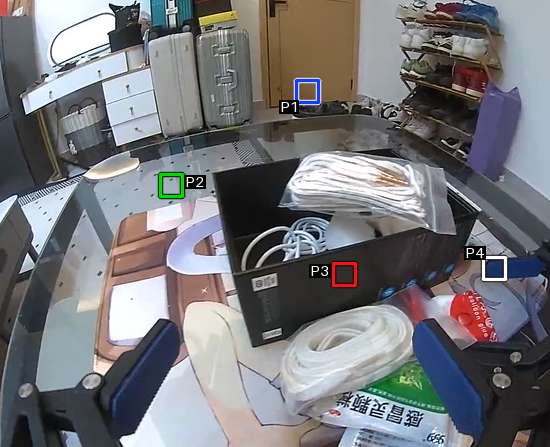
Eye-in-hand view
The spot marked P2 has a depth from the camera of 38.4 cm.
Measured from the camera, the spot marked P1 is 236.7 cm away.
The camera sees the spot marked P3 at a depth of 15.3 cm.
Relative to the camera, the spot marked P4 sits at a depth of 18.4 cm.
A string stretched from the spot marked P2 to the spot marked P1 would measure 234.3 cm.
